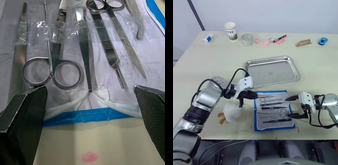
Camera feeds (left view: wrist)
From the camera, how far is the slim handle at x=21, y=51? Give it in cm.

Approx. 11.6 cm.

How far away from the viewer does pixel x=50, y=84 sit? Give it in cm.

Approx. 10.3 cm.

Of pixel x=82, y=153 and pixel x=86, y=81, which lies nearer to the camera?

Pixel x=82, y=153.

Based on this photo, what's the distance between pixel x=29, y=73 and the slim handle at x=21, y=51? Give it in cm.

Approx. 2.5 cm.

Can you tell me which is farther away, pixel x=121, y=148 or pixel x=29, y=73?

Pixel x=29, y=73.

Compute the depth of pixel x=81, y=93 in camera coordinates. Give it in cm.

Approx. 9.9 cm.

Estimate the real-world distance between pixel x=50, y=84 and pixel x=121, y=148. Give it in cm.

Approx. 6.5 cm.

